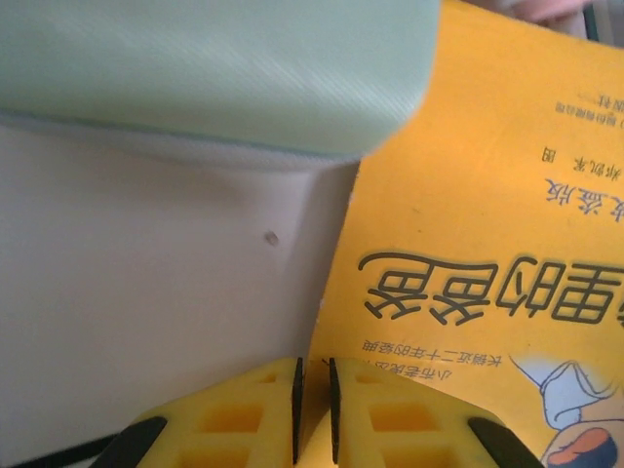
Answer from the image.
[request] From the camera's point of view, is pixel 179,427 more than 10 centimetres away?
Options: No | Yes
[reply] No
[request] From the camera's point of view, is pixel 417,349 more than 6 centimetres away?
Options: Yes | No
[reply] Yes
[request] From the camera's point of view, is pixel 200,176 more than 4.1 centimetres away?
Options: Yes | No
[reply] Yes
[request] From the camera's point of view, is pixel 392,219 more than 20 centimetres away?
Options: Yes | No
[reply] No
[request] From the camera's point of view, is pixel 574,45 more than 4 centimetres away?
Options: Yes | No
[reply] Yes
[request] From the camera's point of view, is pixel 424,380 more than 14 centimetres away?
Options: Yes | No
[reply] No
